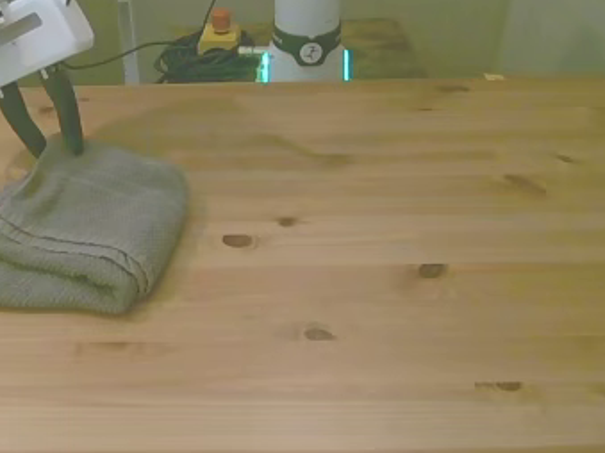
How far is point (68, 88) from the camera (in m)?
0.755
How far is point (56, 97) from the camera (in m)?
0.744
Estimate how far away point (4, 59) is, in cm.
74.8
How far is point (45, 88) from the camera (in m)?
0.746
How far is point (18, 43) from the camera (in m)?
0.730
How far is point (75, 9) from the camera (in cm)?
71.2
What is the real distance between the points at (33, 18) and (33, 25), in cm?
0.8
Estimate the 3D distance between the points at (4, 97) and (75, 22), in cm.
13.7
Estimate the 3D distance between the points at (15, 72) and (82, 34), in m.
0.094
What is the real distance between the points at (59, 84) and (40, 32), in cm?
6.0
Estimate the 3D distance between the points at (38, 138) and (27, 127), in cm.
1.8
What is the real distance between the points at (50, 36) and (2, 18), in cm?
6.1
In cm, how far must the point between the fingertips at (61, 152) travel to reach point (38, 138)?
3.6
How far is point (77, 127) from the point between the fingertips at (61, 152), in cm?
4.3
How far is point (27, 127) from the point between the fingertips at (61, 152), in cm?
4.8
